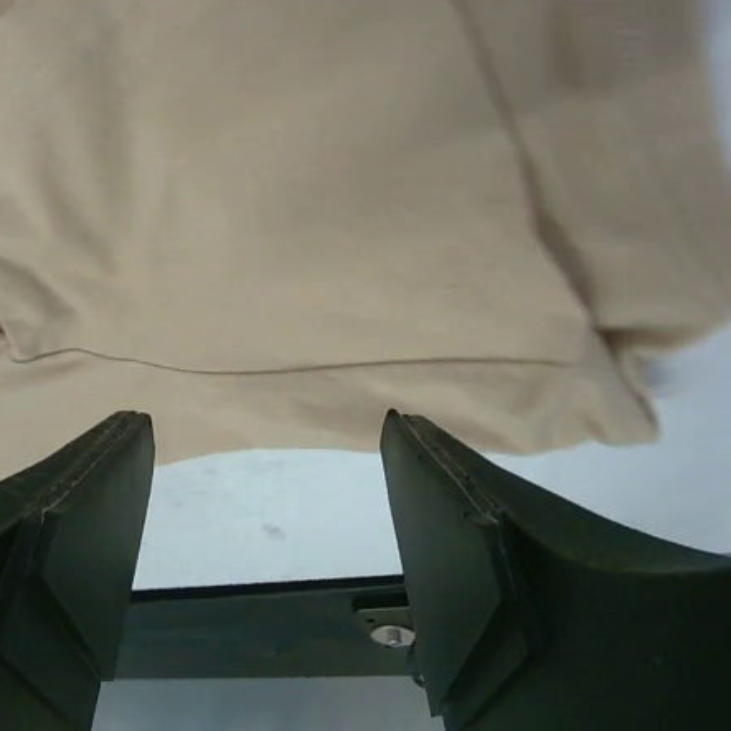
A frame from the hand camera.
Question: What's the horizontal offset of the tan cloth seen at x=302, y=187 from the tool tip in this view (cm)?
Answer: 1.1cm to the right

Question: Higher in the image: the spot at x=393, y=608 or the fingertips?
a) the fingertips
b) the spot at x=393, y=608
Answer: a)

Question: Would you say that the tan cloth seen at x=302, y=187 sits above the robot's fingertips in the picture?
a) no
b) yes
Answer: b)

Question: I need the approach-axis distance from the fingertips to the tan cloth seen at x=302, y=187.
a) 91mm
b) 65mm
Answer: a)

